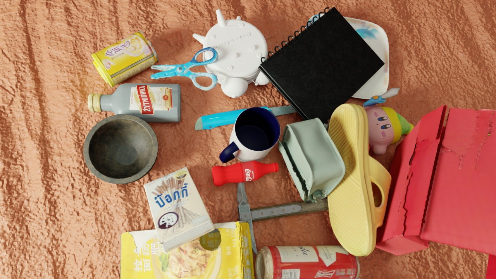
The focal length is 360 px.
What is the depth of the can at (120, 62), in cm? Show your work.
Edge pixels: (98, 72), (151, 43)
Real size ≈ 11.3 cm
Apparent size = √((151 − 98)² + (72 − 43)²) = 60 px
Distance = focal length × real size / apparent size = 360 × 11.3 / 60 = 67.8 cm
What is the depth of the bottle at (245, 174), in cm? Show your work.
Edge pixels: (212, 176), (278, 167)
Real size ≈ 12.0 cm
Apparent size = √((278 − 212)² + (176 − 167)²) = 67 px
Distance = focal length × real size / apparent size = 360 × 12.0 / 67 = 64.5 cm
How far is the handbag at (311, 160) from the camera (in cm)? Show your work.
Edge pixels: (292, 123), (327, 196)
Real size ≈ 14.2 cm
Apparent size = √((327 − 292)² + (196 − 123)²) = 81 px
Distance = focal length × real size / apparent size = 360 × 14.2 / 81 = 63.1 cm
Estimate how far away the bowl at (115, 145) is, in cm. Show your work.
Edge pixels: (82, 149), (158, 149)
Real size ≈ 13.2 cm
Apparent size = 158 − 82 = 76 px
Distance = focal length × real size / apparent size = 360 × 13.2 / 76 = 62.5 cm
